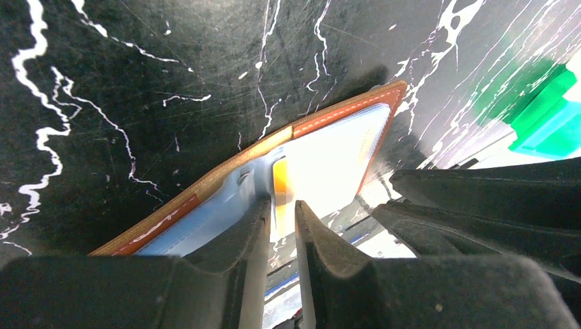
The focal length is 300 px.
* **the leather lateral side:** right
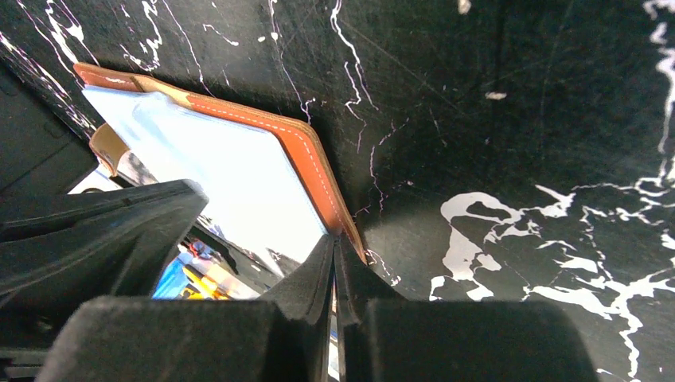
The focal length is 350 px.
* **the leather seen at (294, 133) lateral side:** left
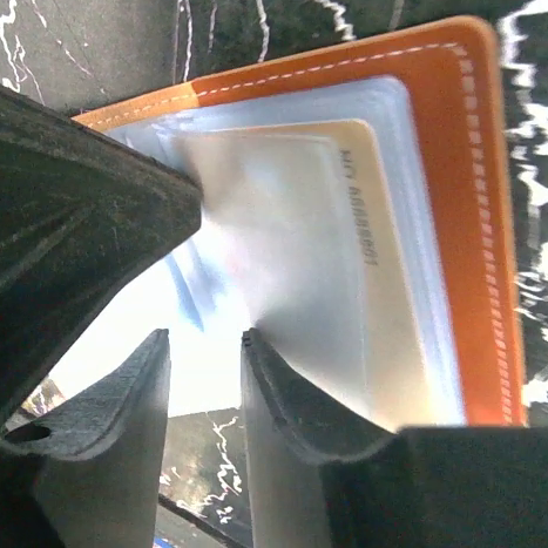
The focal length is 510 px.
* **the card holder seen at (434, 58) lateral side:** right
